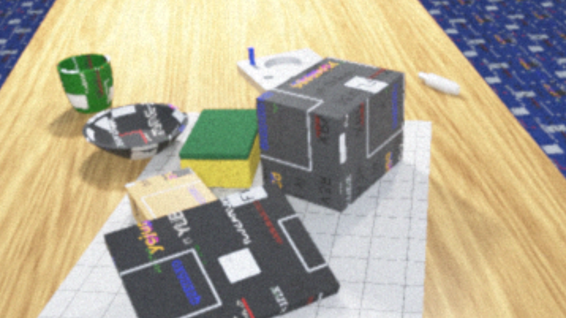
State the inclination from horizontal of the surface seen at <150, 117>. 44°
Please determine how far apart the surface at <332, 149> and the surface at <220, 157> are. 100 mm
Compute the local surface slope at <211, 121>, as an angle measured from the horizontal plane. 0°
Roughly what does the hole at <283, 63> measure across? 43 mm
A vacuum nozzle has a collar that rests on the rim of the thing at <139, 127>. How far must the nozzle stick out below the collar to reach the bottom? 18 mm
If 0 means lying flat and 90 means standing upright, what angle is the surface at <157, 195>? 0°
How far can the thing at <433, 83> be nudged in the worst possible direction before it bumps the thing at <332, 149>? 140 mm
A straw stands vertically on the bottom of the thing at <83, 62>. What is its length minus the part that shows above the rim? 44 mm
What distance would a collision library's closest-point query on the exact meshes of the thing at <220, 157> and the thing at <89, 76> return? 127 mm
